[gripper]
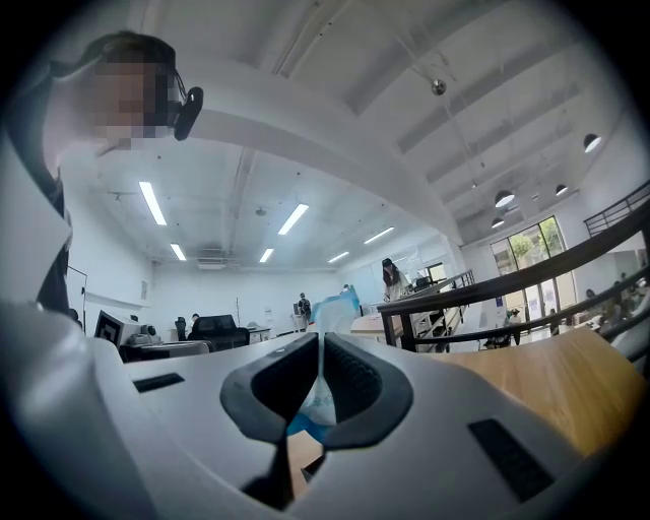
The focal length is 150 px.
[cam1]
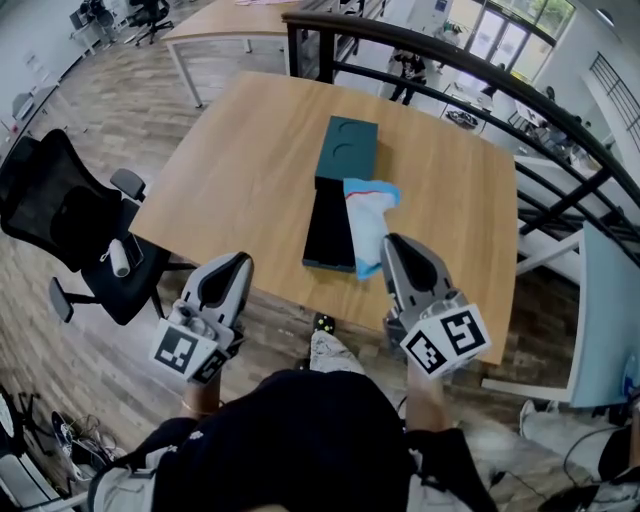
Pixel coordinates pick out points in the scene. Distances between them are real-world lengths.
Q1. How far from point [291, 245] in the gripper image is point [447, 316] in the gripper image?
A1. About 5.42m, straight-line.

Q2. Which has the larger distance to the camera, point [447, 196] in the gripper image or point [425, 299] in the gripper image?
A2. Point [447, 196] in the gripper image, it's more distant.

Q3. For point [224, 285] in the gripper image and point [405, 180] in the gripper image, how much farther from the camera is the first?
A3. It's 2.96m deeper.

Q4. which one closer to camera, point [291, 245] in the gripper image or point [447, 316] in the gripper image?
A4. Should be point [447, 316] in the gripper image.

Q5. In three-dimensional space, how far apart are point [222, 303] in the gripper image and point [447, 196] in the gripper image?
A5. Roughly 8.86m in a straight line.

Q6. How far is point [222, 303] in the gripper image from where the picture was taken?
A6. Roughly 5.00m.

